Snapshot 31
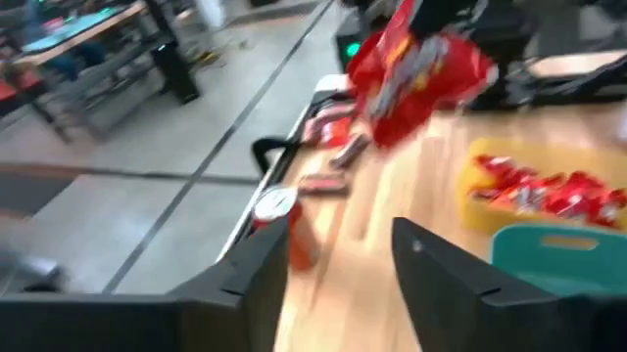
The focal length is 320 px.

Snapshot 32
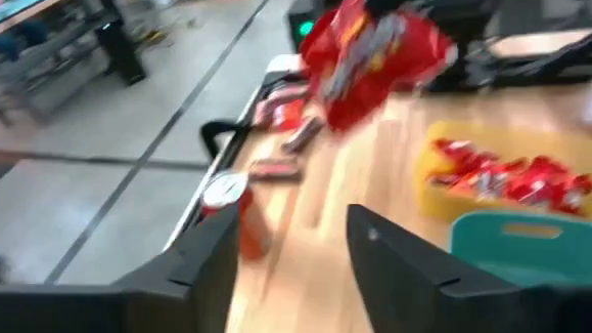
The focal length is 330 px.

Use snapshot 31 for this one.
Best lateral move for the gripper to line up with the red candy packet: right.
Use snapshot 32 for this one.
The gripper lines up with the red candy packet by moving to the right.
